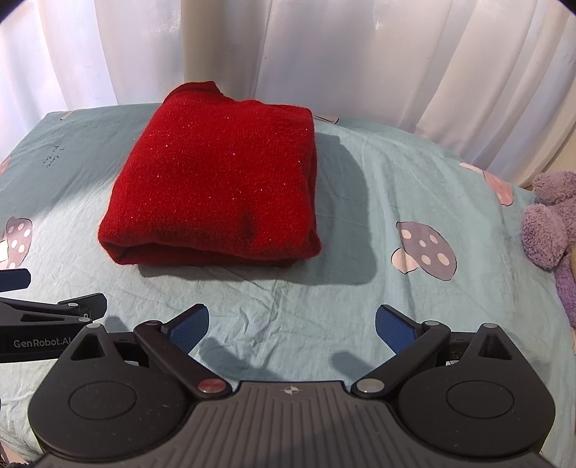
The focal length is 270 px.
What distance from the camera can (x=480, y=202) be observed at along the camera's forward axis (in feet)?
1.220

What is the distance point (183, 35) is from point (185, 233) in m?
0.427

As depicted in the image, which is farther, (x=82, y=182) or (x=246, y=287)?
(x=82, y=182)

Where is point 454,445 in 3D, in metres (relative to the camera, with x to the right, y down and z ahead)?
(0.029, 0.037, 0.032)

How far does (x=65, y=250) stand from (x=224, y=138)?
26.0cm

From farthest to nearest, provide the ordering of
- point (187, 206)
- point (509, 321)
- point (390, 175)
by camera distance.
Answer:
1. point (390, 175)
2. point (509, 321)
3. point (187, 206)

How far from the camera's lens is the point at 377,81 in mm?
460

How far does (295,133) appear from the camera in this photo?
0.927 feet

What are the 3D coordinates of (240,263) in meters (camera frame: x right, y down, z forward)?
(-0.055, 0.020, 0.276)

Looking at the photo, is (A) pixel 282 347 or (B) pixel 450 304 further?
(B) pixel 450 304

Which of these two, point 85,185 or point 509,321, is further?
point 85,185

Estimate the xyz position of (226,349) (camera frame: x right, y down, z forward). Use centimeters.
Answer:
(-6.1, 9.5, 22.5)

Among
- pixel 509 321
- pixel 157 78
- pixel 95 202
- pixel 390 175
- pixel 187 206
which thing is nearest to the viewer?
pixel 187 206

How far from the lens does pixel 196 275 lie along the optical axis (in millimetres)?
269

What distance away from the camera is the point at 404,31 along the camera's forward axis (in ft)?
1.160

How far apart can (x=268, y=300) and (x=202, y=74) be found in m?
0.475

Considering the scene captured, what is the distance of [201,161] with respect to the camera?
0.781ft

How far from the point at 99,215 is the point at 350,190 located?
1.157ft

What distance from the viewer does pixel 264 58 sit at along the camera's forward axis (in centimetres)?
44.3

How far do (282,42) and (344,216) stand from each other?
370mm

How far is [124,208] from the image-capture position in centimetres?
20.8

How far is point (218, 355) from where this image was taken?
8.74 inches

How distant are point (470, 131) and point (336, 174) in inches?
15.65
